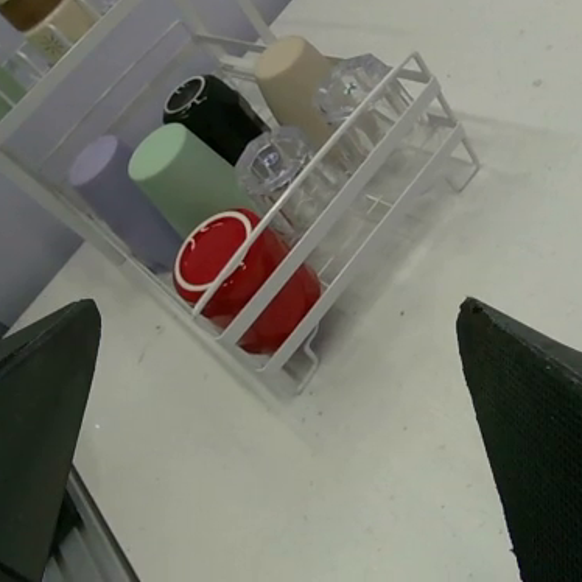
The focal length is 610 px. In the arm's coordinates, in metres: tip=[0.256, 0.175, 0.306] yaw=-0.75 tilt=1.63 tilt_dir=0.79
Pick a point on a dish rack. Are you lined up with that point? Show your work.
Dish rack: at (402, 165)
Going straight down, the gripper lands at: (571, 567)
Gap right in the picture: about -0.045 m
Gap up in the picture: about 0.336 m
Picture right, in the arm's axes = (cos(yaw), sin(yaw)) = (cos(-0.75), sin(-0.75)) = (0.732, -0.682)
Picture up, in the arm's axes = (-sin(yaw), cos(yaw)) = (0.682, 0.732)
Move = gap right * picture right + gap up * picture up = -0.045 * (0.732, -0.682) + 0.336 * (0.682, 0.732) = (0.196, 0.277) m
New position = tip + move = (0.256, 0.175) + (0.196, 0.277) = (0.452, 0.452) m
Distance to move = sqrt(0.196^2 + 0.277^2) = 0.339 m
Lined up (within 0.02 m)? 0.339 >= 0.02, so no
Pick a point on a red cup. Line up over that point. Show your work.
Red cup: at (215, 240)
Going straight down, the gripper lands at: (571, 567)
Gap right in the picture: about -0.161 m
Gap up in the picture: about 0.212 m
Picture right, in the arm's axes = (cos(yaw), sin(yaw)) = (cos(-0.75), sin(-0.75)) = (0.732, -0.682)
Picture up, in the arm's axes = (-sin(yaw), cos(yaw)) = (0.682, 0.732)
Move = gap right * picture right + gap up * picture up = -0.161 * (0.732, -0.682) + 0.212 * (0.682, 0.732) = (0.027, 0.265) m
New position = tip + move = (0.256, 0.175) + (0.027, 0.265) = (0.283, 0.440) m
Distance to move = sqrt(0.027^2 + 0.265^2) = 0.266 m
Lined up before moving (within 0.02 m)? 0.266 >= 0.02, so no
